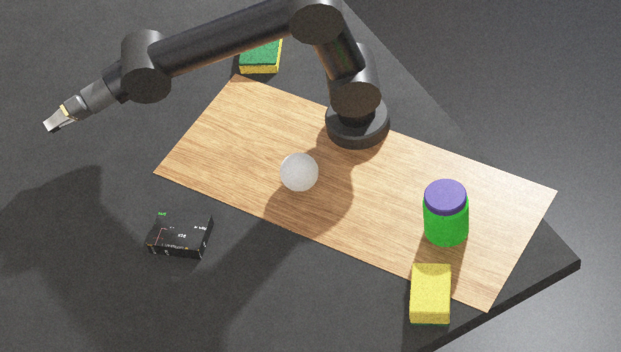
Q: which one is more distant the spot at (x=592, y=214) or the ball near (x=299, y=171)
A: Probably the spot at (x=592, y=214).
Q: which one is more distant the jar near (x=446, y=213) or the spot at (x=507, y=325)
A: Probably the spot at (x=507, y=325).
Q: How far from the camera would you say the box near (x=180, y=234) is?
A: 1.96 metres, roughly.
Q: Report the depth difference of the spot at (x=545, y=104) with respect to the spot at (x=198, y=56).
A: by 1.10 metres
Q: farther from camera: the spot at (x=34, y=23) or the spot at (x=368, y=59)?
A: The spot at (x=34, y=23) sits farther back.
